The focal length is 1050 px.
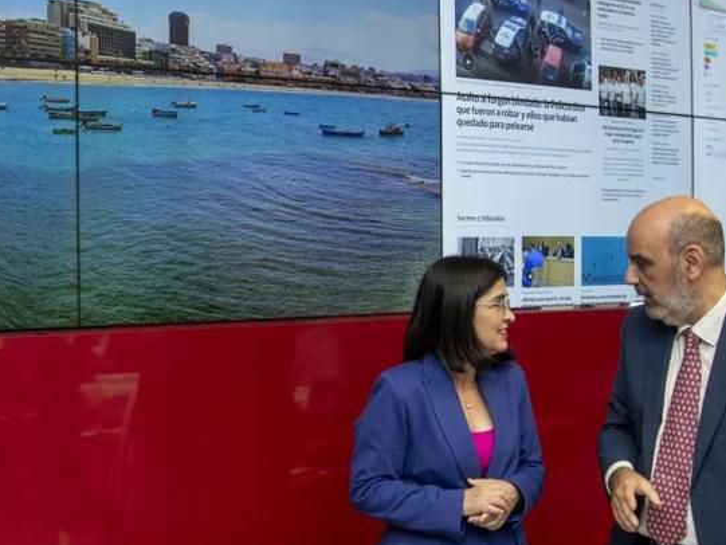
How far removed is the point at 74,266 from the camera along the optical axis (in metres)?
2.99

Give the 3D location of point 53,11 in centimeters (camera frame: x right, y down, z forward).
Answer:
(-89, -75, 297)

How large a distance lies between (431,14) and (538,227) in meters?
0.90

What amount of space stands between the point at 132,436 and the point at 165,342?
11.4 inches

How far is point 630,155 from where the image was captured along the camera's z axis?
14.1ft

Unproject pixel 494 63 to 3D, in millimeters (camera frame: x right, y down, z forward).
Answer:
(480, -768, 3885)

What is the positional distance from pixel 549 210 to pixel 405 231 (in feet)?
2.28

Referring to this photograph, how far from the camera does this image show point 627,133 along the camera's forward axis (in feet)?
14.1

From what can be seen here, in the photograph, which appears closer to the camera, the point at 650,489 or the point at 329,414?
the point at 650,489

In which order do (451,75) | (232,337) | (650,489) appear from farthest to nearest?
(451,75), (232,337), (650,489)

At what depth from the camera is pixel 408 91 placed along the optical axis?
3.67 meters

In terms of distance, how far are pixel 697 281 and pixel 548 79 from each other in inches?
62.2

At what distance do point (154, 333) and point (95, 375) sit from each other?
0.21 metres

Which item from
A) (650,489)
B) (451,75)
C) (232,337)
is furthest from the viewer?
(451,75)

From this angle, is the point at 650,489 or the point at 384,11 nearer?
the point at 650,489

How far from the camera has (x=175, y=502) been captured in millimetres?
3094

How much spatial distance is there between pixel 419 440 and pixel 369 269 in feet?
3.23

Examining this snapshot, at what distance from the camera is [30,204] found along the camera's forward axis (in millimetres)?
2926

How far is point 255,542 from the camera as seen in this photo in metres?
3.25

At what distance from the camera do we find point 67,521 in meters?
2.90

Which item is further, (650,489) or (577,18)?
(577,18)

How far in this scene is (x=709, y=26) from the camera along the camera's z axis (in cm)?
460

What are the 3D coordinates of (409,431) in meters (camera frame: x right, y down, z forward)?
(0.12, 0.41, 2.70)
